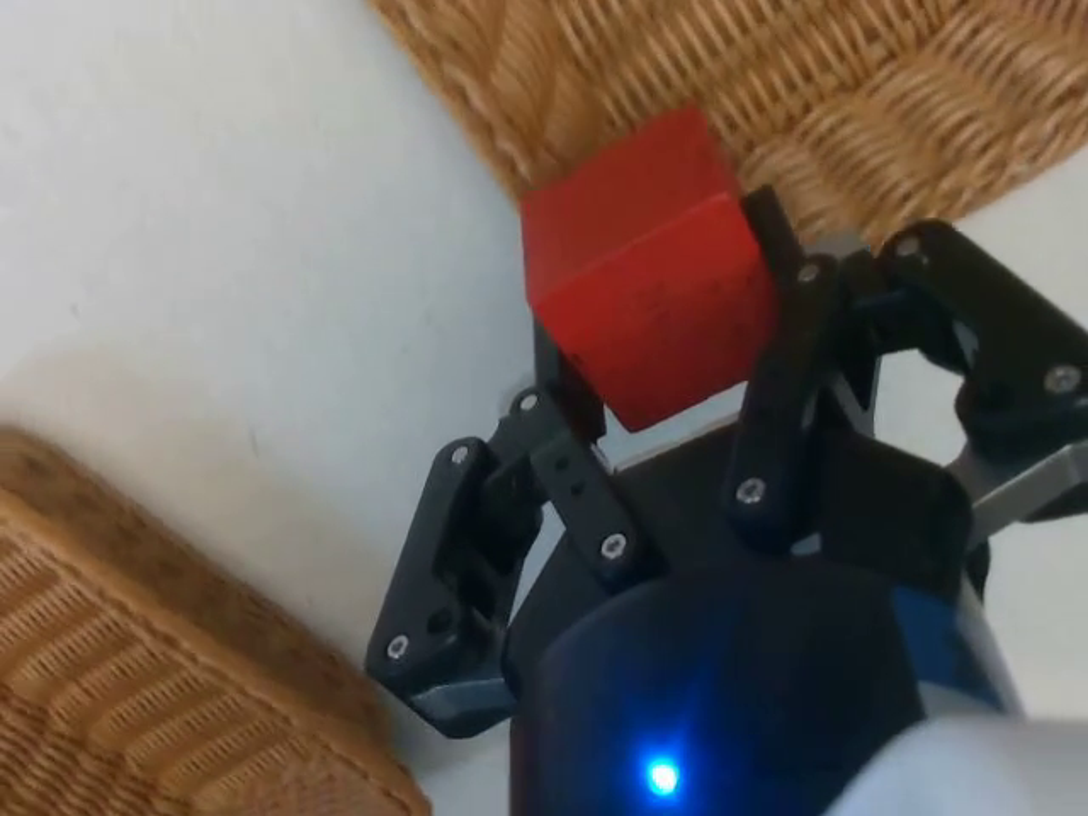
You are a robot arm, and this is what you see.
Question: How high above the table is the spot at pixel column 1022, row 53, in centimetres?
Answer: It's 3.6 cm up.

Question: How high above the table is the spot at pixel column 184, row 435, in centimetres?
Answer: Its height is 0.0 cm.

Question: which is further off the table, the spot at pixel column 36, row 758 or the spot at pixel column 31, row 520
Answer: The spot at pixel column 31, row 520 is higher.

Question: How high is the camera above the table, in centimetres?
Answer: The camera is at 33.6 cm.

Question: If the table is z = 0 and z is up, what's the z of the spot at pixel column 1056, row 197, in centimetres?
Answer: It's 0.0 cm up.

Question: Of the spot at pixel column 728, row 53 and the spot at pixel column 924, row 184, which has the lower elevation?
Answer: The spot at pixel column 728, row 53 is lower.

